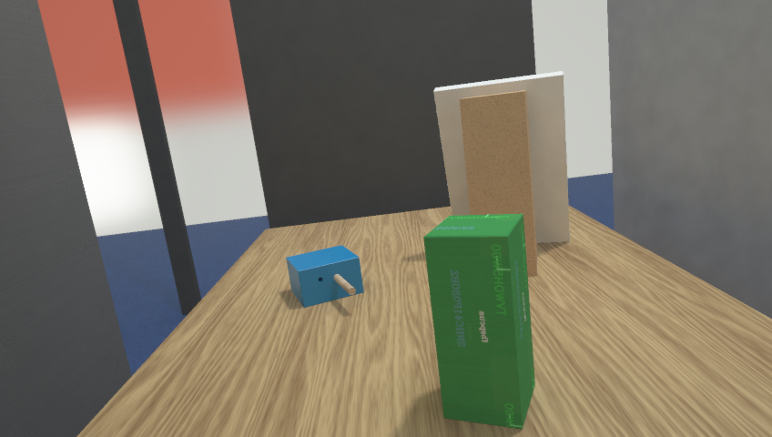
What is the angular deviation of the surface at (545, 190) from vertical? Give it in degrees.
14

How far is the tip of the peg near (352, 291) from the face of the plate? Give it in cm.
6

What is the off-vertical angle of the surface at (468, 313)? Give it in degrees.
0

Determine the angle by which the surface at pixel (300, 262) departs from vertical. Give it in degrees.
90

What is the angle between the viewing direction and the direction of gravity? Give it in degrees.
78

